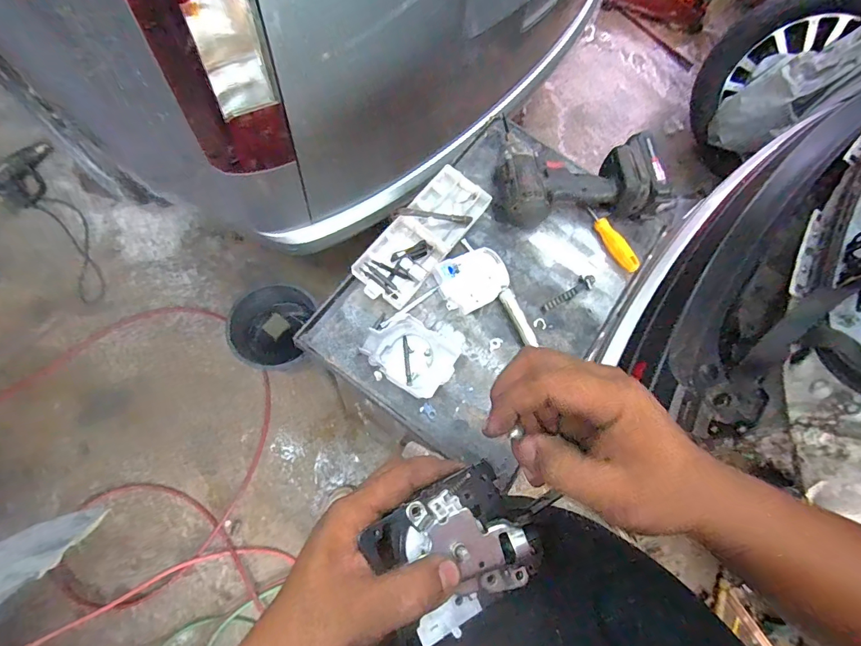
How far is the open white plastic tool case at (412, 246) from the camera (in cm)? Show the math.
Opposite edges: (470, 179), (368, 297)
Physical span across the line of sight ≈ 21.7 cm
Apparent span = √((470 − 368)² + (297 − 179)²) = 156 px
Focal length ≈ 430 px
Depth = focal length × physical span / apparent span = 430 × 21.7 / 156 = 59.8 cm
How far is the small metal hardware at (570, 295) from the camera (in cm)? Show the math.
Opposite edges: (540, 309), (595, 278)
Physical span across the line of sight ≈ 8.8 cm
Apparent span = √((595 − 540)² + (309 − 278)²) = 63 px
Depth = focal length × physical span / apparent span = 430 × 8.8 / 63 = 60.1 cm
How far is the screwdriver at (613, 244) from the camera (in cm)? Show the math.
Opposite edges: (587, 207), (636, 271)
Physical span across the line of sight ≈ 11.9 cm
Apparent span = √((636 − 587)² + (271 − 207)²) = 81 px
Depth = focal length × physical span / apparent span = 430 × 11.9 / 81 = 63.2 cm
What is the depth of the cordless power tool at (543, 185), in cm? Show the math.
Opposite edges: (493, 200), (665, 170)
Physical span across the line of sight ≈ 25.9 cm
Apparent span = √((665 − 493)² + (200 − 170)²) = 175 px
Depth = focal length × physical span / apparent span = 430 × 25.9 / 175 = 63.6 cm
